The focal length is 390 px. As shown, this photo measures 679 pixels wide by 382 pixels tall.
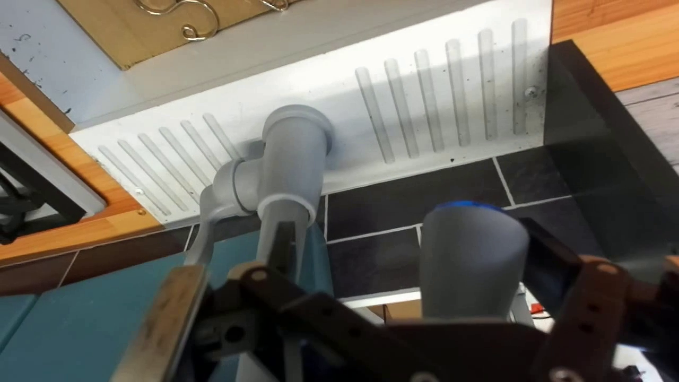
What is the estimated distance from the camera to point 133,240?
37.3 centimetres

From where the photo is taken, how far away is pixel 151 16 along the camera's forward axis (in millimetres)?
316

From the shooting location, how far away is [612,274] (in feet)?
0.369

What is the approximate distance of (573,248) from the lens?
0.226 meters

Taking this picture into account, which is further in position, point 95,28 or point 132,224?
point 132,224

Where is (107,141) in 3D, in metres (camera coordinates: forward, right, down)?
(0.295, -0.175, -0.038)

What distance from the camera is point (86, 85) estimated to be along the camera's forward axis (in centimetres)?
31.3

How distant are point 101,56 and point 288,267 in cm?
31.1

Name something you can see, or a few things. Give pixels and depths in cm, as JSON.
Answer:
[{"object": "side lever", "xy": [211, 207], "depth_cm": 25.1}]

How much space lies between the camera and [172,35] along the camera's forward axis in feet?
1.076

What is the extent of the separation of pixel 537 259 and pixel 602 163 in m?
0.078

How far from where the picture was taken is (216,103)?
0.267 meters

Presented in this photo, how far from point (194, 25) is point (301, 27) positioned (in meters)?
0.106

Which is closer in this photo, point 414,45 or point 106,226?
point 414,45

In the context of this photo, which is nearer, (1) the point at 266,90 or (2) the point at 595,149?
(2) the point at 595,149

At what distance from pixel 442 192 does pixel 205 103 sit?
0.181m

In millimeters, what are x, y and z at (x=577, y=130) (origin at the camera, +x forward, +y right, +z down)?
(205, 126, -33)

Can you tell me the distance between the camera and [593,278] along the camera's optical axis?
0.363 ft
